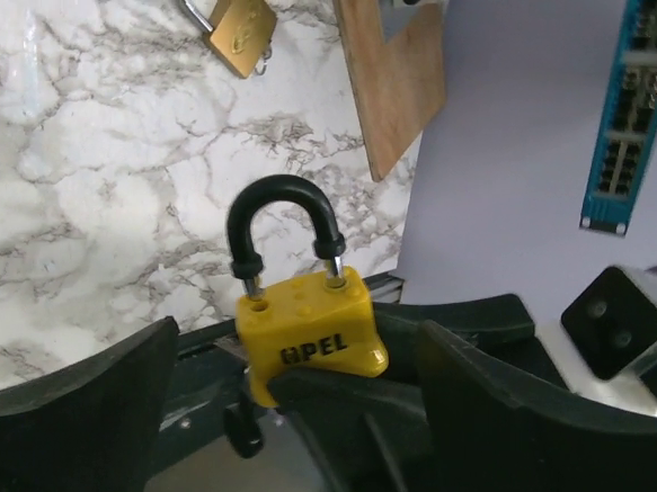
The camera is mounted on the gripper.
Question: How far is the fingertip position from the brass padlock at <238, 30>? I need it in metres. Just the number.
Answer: 0.315

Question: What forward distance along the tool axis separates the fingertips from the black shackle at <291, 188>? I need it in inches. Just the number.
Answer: 0.6

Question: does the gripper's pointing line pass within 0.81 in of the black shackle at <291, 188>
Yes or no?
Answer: no

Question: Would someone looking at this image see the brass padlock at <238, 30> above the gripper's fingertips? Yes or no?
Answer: yes

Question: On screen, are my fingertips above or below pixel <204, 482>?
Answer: above

